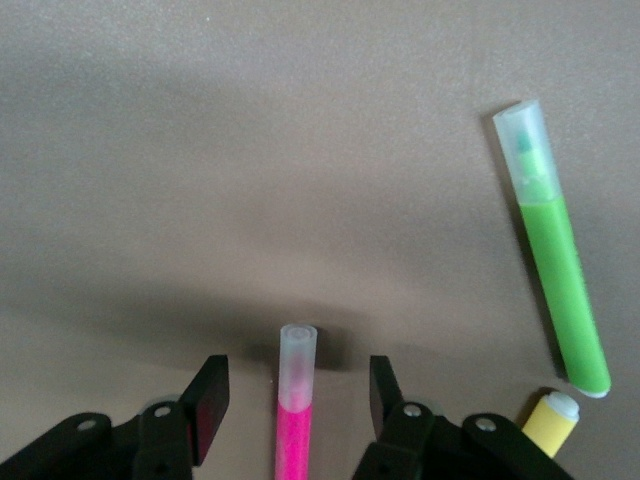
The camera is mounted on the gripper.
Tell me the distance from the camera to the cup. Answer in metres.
Not in frame
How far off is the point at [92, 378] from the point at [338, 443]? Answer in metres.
0.121
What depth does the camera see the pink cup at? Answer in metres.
Not visible
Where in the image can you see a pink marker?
[296, 410]
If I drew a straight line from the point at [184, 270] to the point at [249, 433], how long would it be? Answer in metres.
0.089
